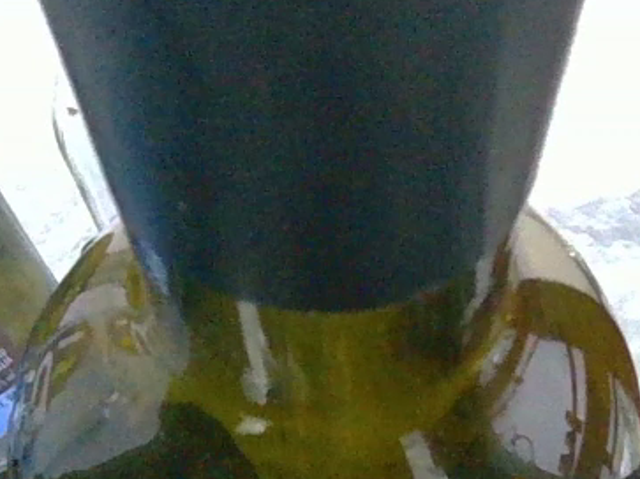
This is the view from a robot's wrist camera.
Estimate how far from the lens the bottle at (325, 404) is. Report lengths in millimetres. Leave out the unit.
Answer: 77
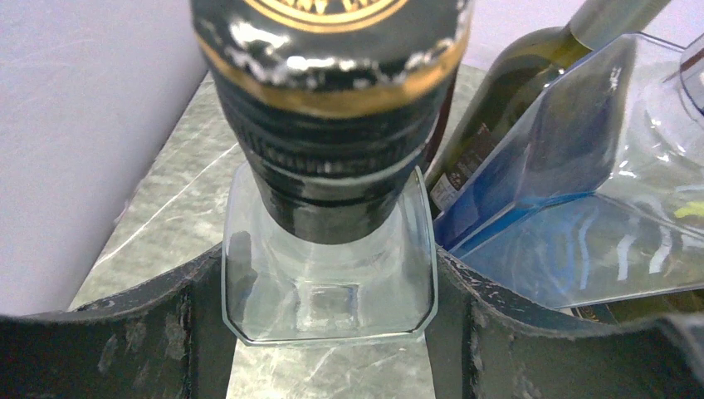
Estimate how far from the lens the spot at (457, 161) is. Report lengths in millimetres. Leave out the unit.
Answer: 268
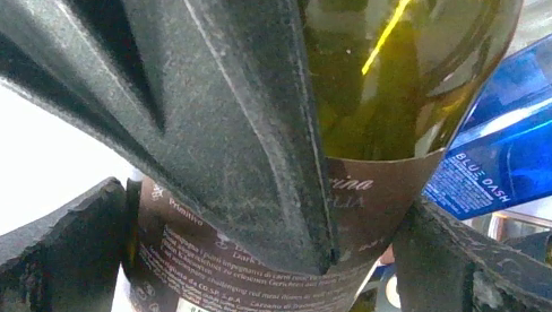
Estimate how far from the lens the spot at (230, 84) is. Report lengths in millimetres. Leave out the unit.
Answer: 64
